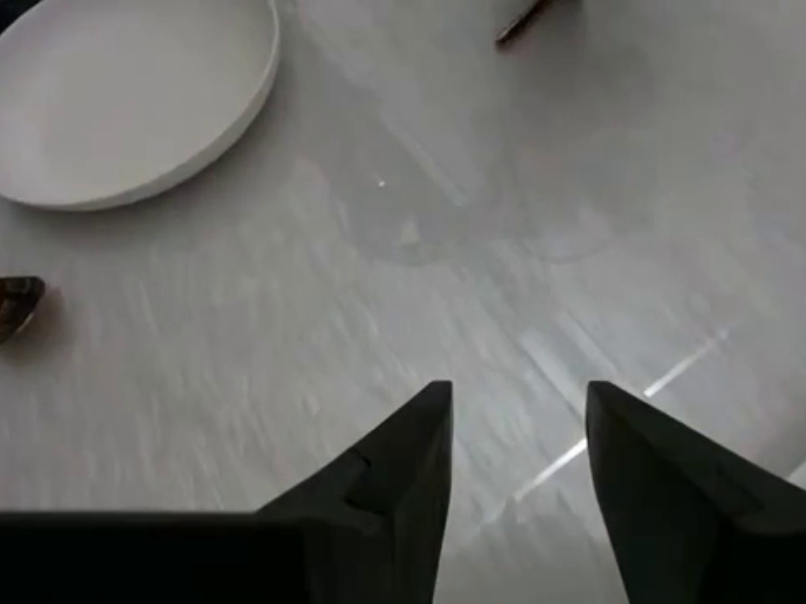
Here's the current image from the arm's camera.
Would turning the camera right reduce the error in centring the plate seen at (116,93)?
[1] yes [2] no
2
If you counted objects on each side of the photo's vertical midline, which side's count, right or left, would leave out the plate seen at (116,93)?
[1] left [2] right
2
